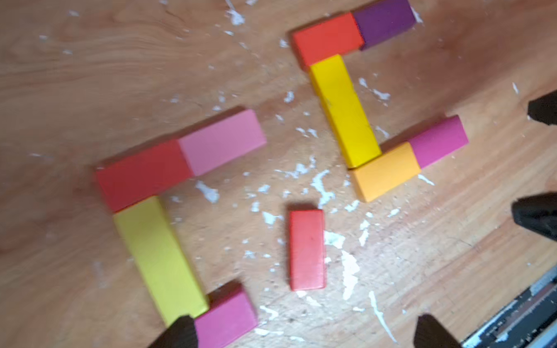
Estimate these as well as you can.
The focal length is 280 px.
The surface at [497, 344] is how far from the camera?
About 26.2 cm.

What's the straight distance from the surface at [150, 136] over to the surface at [282, 146]?
About 10.4 cm.

If you stretched a string from the surface at [313, 118] straight to the surface at [39, 38], how long would it be?
About 21.3 cm.

depth from camera for the surface at [282, 146]
About 24.1 cm.

The surface at [421, 78] to the surface at [497, 344], how far?
About 26.0 cm.

